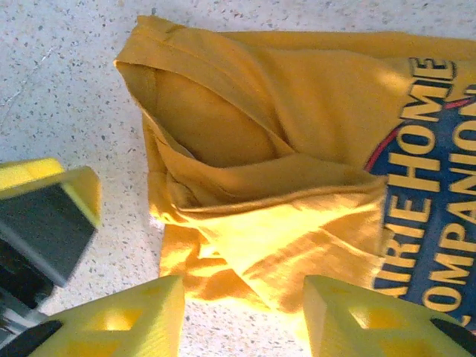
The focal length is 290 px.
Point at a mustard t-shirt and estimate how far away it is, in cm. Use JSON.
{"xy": [297, 149], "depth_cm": 17.8}
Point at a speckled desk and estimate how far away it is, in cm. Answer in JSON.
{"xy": [67, 82], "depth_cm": 23.4}
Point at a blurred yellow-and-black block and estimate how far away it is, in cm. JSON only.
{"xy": [48, 219], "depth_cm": 15.0}
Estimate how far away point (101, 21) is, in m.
0.220
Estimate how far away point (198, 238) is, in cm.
22.5
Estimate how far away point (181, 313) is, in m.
0.092
